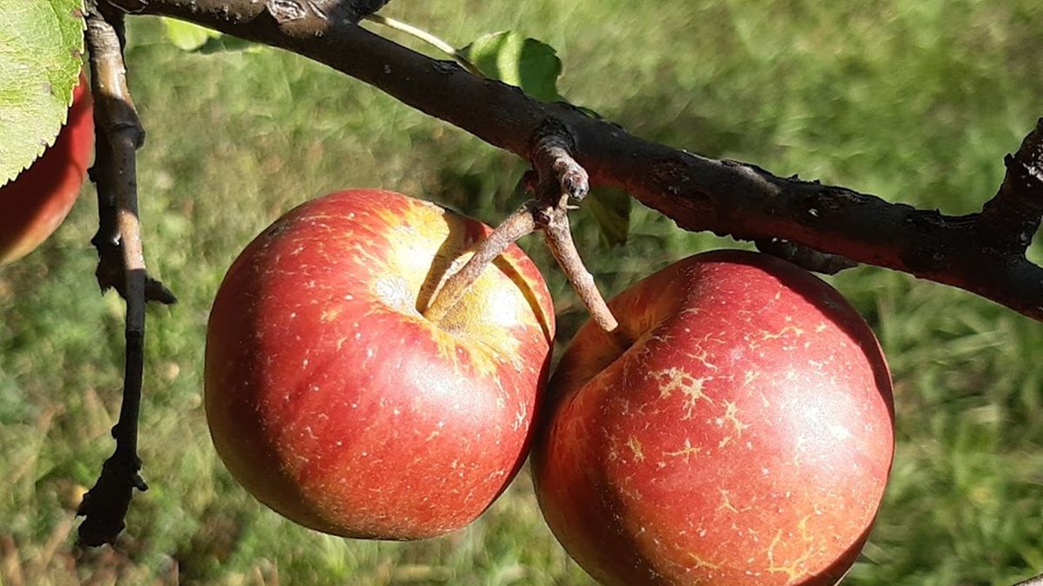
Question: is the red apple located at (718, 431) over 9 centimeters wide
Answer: nope

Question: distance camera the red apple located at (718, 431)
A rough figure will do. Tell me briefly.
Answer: About 32 centimeters.

